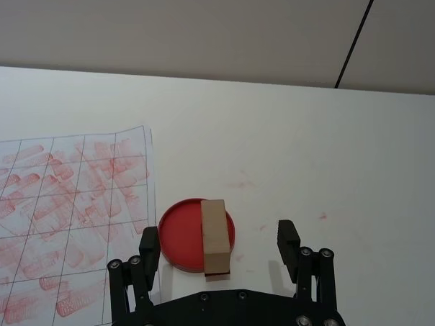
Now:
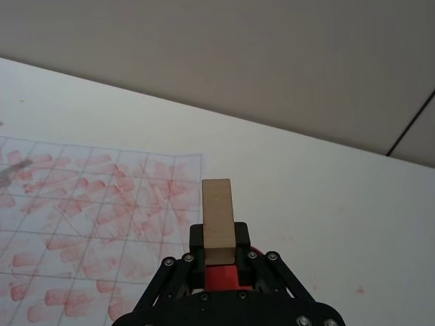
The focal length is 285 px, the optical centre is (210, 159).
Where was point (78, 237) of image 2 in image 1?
[13, 237]
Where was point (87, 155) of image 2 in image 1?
[15, 149]
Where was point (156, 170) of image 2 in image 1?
[96, 150]
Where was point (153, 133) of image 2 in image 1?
[88, 113]
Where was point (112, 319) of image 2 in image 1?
[62, 315]
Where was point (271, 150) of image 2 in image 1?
[218, 108]
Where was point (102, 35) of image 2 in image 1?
[9, 15]
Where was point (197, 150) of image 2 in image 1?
[139, 122]
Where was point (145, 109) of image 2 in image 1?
[77, 89]
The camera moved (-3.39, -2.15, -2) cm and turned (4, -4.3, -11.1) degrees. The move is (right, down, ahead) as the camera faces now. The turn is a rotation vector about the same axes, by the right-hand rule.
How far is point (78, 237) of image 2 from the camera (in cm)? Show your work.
Same point in image 1: (13, 237)
Lens distortion: small
Corrected for the turn = (13, 237) rotated by (-4, 4.3, 11.1) degrees = (28, 218)
Disparity in x = 28 - 78 = -50 px
Pixels from centre = 28 - 210 = -182 px
Depth = (focal length · move right - pixels from centre · move ahead) / disparity = (285 · (-3.39) - (-182) · (-2)) / (-50) = (-966.15 - 364) / (-50) = -1330.15 / (-50) = 26.6 cm
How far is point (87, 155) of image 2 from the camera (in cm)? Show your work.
Same point in image 1: (15, 149)
Lens distortion: small
Corrected for the turn = (15, 149) rotated by (-4, 4.3, 11.1) degrees = (49, 135)
Disparity in x = 49 - 87 = -38 px
Pixels from centre = 49 - 210 = -161 px
Depth = (focal length · move right - pixels from centre · move ahead) / disparity = (285 · (-3.39) - (-161) · (-2)) / (-38) = (-966.15 - 322) / (-38) = -1288.15 / (-38) = 33.9 cm
